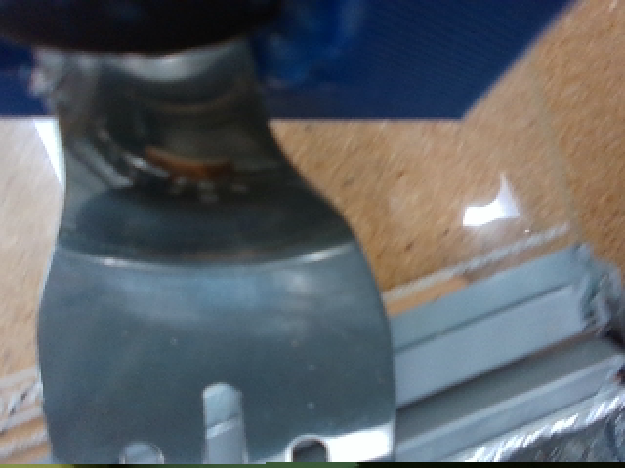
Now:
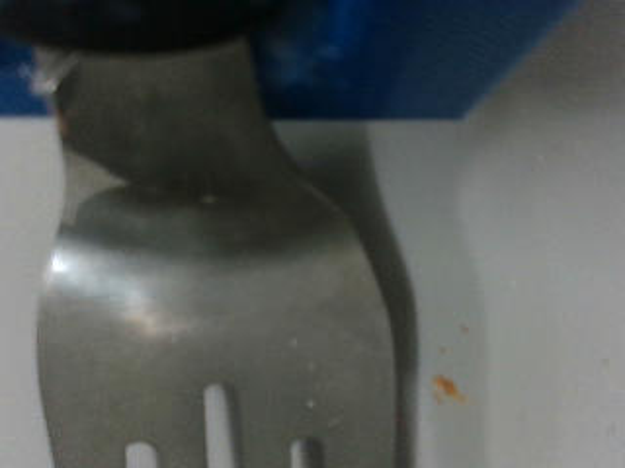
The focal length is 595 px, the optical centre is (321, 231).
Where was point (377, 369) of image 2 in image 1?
moved
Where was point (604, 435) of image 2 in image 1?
out of view
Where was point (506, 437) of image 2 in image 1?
out of view
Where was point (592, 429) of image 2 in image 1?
out of view
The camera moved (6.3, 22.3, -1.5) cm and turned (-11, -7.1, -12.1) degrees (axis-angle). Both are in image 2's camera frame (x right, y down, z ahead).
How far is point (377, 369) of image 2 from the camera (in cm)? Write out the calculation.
Match in image 1: it moved, so can't triangulate
Depth ≈ 8.4 cm
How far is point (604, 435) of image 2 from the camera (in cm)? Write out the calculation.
Match in image 1: out of view, so can't triangulate
Depth ≈ 9.1 cm
